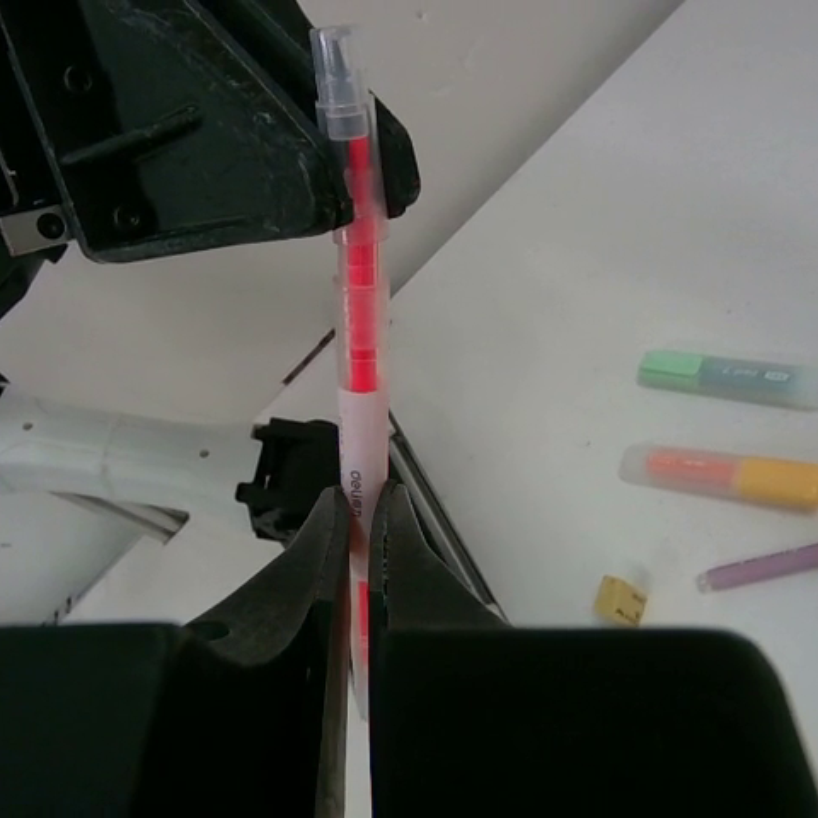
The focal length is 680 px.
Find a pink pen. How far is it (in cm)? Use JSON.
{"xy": [346, 106], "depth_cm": 10.7}
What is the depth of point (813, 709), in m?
0.310
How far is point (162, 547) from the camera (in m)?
0.789
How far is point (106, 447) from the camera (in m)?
0.437
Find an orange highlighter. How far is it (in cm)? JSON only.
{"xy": [767, 481], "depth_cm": 36.0}
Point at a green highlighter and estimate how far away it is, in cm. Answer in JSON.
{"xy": [755, 382], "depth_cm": 39.8}
